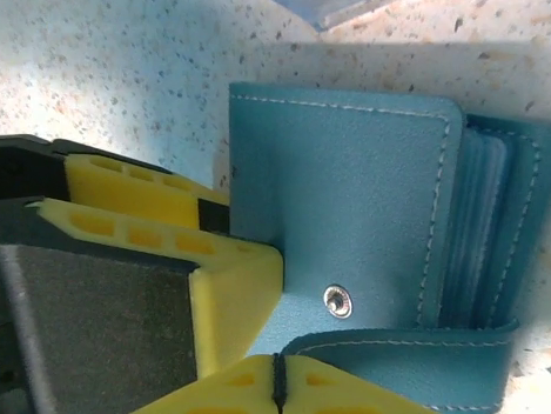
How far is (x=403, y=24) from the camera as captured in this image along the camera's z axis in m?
0.107

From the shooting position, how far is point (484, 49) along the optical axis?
0.097m

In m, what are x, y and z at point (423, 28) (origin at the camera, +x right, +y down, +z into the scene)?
(0.034, -0.040, 0.104)

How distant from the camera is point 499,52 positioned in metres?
0.095

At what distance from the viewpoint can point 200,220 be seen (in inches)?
5.72

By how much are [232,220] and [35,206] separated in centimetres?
5.4

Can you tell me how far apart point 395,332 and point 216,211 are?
0.070 m

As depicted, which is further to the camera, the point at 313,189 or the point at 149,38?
the point at 149,38

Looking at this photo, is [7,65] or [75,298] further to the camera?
[7,65]

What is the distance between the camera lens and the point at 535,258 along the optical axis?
9.9cm

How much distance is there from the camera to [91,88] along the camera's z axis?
0.207 metres

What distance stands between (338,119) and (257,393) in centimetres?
6.1

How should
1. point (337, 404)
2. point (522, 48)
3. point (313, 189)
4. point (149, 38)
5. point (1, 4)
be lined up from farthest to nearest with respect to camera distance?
point (1, 4)
point (149, 38)
point (313, 189)
point (522, 48)
point (337, 404)

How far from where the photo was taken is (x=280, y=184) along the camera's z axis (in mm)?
120

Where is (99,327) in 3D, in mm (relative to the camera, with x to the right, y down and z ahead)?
(-35, 24, 91)

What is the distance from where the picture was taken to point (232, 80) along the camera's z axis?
14.7cm

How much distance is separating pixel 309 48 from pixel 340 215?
48 millimetres

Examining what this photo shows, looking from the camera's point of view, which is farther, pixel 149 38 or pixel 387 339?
pixel 149 38

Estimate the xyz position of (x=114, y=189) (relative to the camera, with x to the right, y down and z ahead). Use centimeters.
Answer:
(-4.8, -0.5, 13.6)

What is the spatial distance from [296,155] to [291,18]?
0.042 m

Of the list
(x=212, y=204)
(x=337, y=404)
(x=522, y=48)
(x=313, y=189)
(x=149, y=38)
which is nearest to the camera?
(x=337, y=404)

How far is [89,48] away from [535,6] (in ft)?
0.574

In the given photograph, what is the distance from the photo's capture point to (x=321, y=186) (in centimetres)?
11.1
